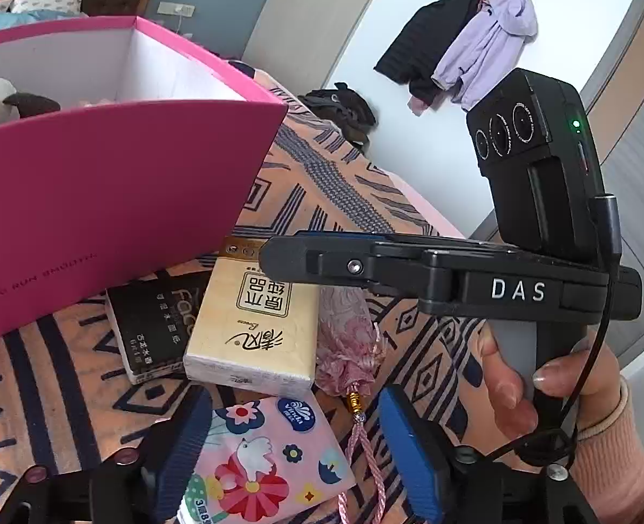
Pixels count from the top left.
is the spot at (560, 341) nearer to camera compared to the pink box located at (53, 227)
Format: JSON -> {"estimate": false}
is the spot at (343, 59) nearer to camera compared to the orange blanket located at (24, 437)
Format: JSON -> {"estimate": false}
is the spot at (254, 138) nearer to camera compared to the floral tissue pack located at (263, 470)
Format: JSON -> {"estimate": false}
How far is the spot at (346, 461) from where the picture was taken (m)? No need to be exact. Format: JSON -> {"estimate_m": 0.12}
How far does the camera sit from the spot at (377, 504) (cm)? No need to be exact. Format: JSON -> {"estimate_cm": 14}
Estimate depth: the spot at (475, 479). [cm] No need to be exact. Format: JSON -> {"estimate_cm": 6}
